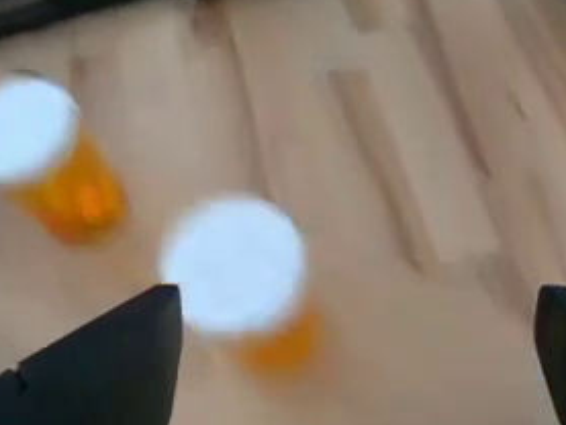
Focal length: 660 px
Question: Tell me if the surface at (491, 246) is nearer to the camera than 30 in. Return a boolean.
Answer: True

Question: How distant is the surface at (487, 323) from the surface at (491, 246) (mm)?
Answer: approx 178 mm

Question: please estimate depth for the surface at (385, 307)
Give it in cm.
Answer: 26.0 cm or so.

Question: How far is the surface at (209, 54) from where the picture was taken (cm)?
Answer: About 53.2 cm from the camera.

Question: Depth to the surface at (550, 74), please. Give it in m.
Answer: It's 0.471 m away.

